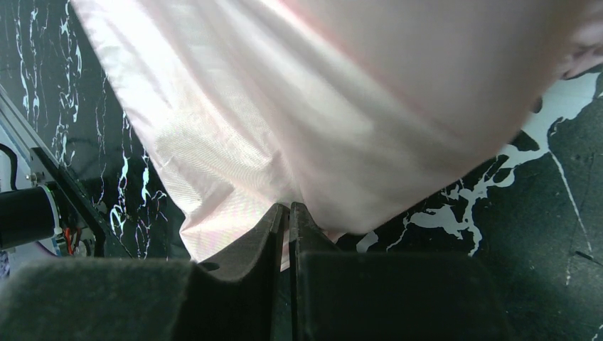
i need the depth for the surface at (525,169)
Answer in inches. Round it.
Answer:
Approx. 4 inches
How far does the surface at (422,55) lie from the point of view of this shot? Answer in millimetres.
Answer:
Approx. 107 millimetres
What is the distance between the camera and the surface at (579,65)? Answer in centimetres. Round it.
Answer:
Approx. 9 centimetres
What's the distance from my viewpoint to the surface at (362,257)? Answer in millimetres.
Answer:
Approx. 34 millimetres
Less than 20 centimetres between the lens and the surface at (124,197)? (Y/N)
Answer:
N
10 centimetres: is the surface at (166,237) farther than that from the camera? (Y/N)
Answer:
Y
